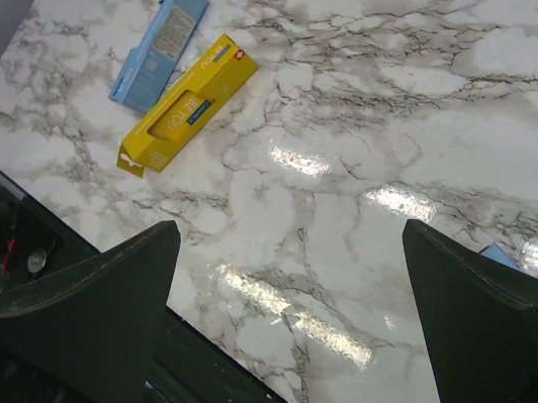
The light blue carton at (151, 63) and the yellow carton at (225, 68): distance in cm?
10.9 cm or so.
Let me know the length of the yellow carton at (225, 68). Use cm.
It's about 17.6 cm long.
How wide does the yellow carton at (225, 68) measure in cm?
My estimate is 4.9 cm.
